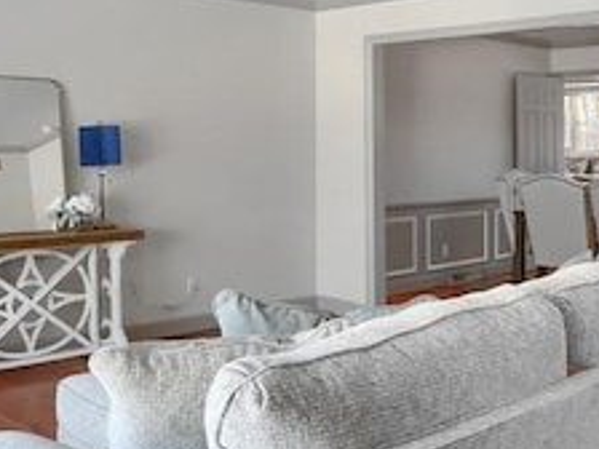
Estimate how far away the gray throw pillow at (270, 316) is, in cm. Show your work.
Edges: (215, 293), (330, 318)
Physical size ~ 26.4 cm
Apparent size = sqrt((330 - 215)**2 + (318 - 293)**2) = 118 px
Focal length ~ 880 px
Distance = focal length * physical size / apparent size = 880 * 26.4 / 118 = 196.9 cm
